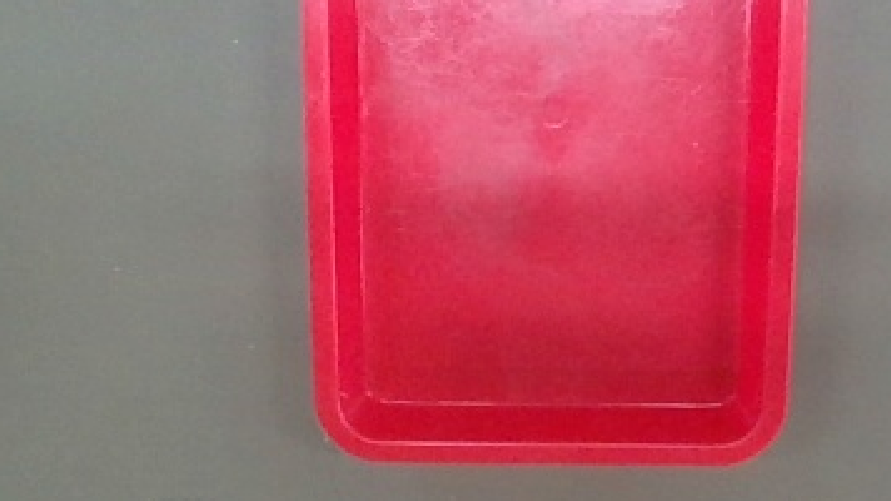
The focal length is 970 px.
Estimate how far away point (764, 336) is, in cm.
53.9
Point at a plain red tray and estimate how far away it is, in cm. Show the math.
Position in the image: (554, 38)
Edge pixels: (309, 157), (797, 157)
Size in the image = 797 - 309 = 488 px
Actual size ≈ 26.1 cm
Distance from the camera = focal length · actual size / size in the image = 970 · 26.1 / 488 = 51.9 cm
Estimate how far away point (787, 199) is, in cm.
52.5
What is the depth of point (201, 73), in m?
0.54
